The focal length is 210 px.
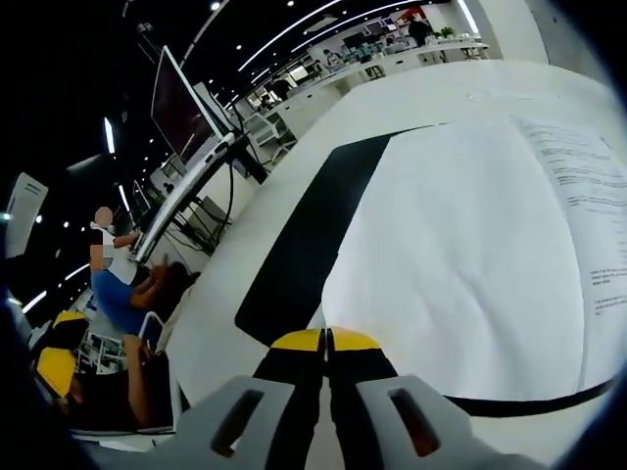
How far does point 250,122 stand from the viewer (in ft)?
8.663

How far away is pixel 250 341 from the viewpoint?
0.563ft

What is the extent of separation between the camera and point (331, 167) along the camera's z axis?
302 mm

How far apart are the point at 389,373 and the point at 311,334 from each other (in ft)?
0.158

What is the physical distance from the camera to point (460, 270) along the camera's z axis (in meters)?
0.108

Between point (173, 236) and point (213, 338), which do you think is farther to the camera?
point (173, 236)

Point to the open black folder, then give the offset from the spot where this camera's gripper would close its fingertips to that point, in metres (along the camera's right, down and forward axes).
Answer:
[313, 225], offset (-0.013, -0.077, 0.106)

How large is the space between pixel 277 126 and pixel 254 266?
2938 millimetres

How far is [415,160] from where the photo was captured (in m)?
0.204

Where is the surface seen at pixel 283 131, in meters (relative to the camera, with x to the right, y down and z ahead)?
(-0.554, -1.554, 2.669)

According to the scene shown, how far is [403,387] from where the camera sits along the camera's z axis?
0.052 metres

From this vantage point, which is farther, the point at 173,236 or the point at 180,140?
the point at 173,236

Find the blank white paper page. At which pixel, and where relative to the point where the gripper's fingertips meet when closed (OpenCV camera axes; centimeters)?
(441, 255), offset (7.7, -5.1, -0.1)

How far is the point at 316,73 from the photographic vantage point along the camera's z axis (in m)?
4.157

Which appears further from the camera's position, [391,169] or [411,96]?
[411,96]

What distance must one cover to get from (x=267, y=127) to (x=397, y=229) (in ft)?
9.890

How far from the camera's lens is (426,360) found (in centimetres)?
8.9

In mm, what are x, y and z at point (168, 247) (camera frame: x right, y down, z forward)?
(-1183, 62, 1268)

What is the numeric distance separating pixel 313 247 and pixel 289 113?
104.84 inches
